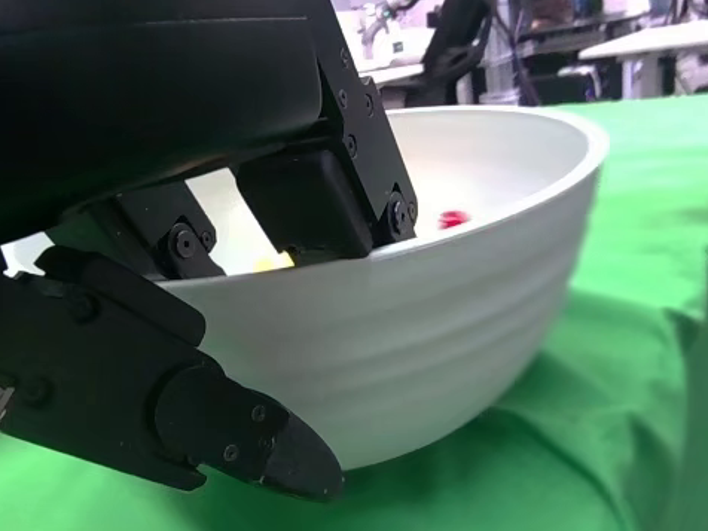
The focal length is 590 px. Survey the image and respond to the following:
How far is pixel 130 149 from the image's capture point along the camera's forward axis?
0.074 meters

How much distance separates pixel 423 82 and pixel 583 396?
1.972 metres

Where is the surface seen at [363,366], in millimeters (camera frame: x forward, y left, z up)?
(157, -3, -27)

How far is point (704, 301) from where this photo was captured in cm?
27.5

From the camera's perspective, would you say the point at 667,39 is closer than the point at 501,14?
Yes

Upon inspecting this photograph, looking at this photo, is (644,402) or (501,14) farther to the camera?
(501,14)

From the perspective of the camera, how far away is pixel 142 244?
150mm

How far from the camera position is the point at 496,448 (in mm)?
200

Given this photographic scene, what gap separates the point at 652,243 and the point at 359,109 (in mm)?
267

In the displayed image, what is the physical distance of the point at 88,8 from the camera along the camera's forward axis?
6.9 centimetres

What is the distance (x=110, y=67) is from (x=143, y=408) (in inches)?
2.39

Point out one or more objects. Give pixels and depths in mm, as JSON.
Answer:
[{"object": "bowl", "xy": [443, 301], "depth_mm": 153}]

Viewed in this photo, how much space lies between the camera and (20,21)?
0.064 meters

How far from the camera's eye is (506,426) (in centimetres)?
21.0

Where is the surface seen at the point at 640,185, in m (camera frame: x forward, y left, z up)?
(0.445, -0.214, 0.060)

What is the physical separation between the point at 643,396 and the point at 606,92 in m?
3.680

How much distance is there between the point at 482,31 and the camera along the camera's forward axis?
216.7 centimetres

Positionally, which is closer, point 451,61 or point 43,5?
point 43,5
